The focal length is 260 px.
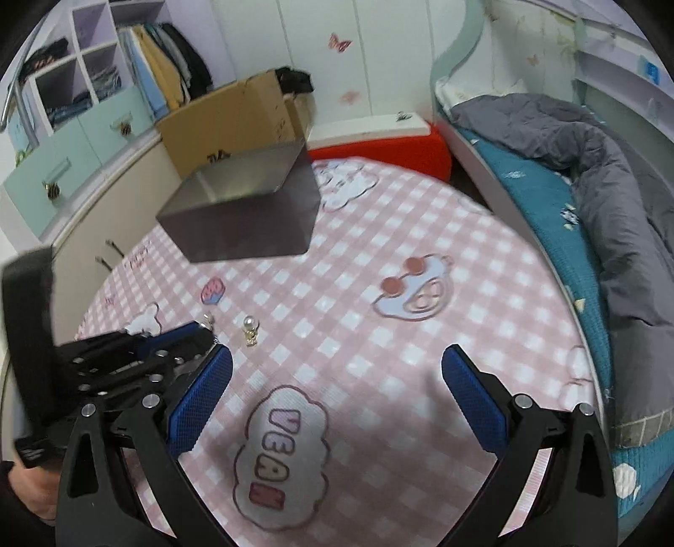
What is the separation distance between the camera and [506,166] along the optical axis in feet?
2.403

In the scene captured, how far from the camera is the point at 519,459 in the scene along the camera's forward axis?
39 millimetres

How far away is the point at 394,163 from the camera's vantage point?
1.240 meters

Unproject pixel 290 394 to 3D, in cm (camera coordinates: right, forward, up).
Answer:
(-2.8, 15.0, -7.5)

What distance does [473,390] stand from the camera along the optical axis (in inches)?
3.01

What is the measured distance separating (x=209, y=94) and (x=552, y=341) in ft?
3.632

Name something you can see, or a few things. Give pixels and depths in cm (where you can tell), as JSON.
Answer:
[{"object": "grey duvet", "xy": [611, 189]}, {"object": "red stool", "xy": [379, 147], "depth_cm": 117.2}]

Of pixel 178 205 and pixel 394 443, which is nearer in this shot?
pixel 394 443

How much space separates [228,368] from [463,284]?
162 mm

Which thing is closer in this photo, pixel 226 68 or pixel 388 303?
pixel 388 303

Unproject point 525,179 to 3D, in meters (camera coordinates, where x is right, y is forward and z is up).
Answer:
(0.653, 0.675, 0.328)

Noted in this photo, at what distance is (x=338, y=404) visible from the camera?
14.1 centimetres

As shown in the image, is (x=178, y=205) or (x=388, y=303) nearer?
(x=388, y=303)

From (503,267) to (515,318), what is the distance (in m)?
0.046

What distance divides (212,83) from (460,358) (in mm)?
1602

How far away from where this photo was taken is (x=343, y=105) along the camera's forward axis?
130.1cm

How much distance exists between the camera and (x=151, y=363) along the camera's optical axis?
4.69 inches

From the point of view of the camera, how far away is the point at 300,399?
5.78 inches
